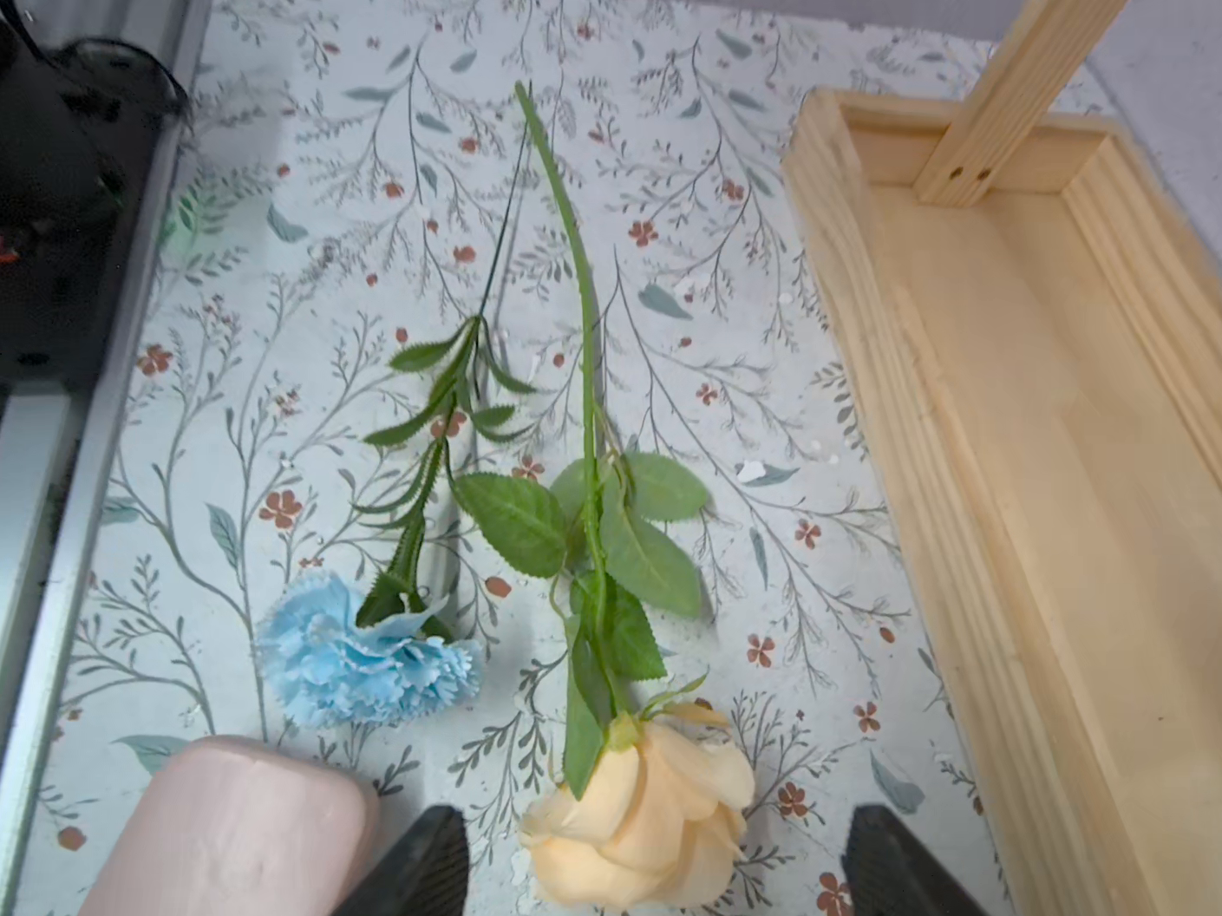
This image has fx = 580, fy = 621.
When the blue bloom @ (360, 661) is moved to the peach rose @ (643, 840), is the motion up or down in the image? Down
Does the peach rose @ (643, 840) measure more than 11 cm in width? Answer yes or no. No
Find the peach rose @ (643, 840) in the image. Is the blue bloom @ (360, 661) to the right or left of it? Left
